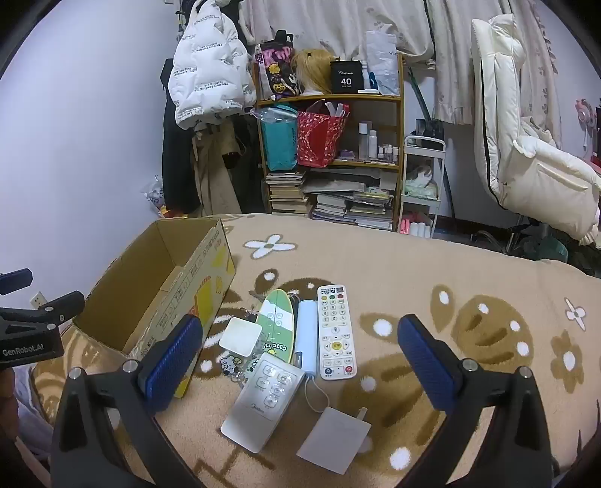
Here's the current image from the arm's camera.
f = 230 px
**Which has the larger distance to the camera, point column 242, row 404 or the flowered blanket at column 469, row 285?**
The flowered blanket at column 469, row 285.

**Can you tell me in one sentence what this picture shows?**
A robot gripper with blue pads reaches over a bed with a tan flowered blanket, where an open cardboard box sits beside a small pile of items including remote controls.

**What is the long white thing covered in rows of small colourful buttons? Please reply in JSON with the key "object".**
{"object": "remote control"}

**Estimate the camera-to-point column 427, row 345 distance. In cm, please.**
7.5 cm.

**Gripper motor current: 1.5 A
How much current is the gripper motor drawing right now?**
1.5 A

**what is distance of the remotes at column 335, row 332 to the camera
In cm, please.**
26.7 cm.

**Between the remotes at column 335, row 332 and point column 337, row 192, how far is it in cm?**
92.4 cm.

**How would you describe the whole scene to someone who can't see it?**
It's a lived-in bedroom seen from above a bed, with black gripper fingers in the foreground and a cardboard box and a few small objects on the blanket. Behind the bed, a shelf is crammed with bags, bottles and stacks of books or papers. A puffy white jacket hangs to its left, and a padded cream chair stands on the right near pale curtains.

